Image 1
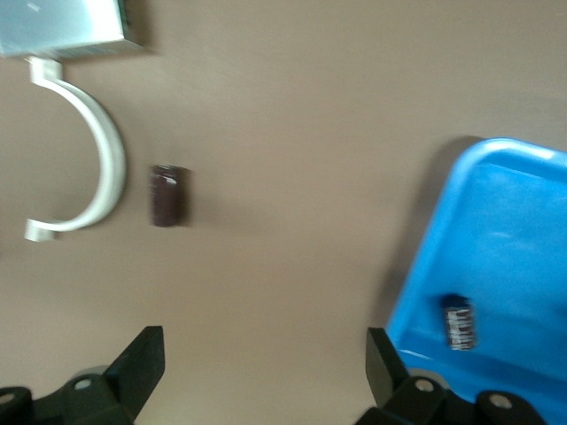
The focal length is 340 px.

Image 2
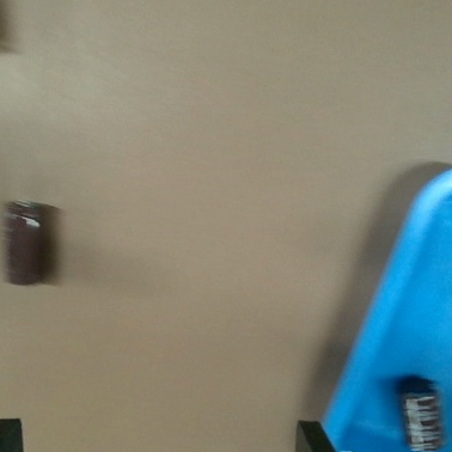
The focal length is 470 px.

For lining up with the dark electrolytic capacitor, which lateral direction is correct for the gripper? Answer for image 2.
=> Right
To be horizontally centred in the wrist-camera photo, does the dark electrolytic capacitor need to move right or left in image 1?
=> Left
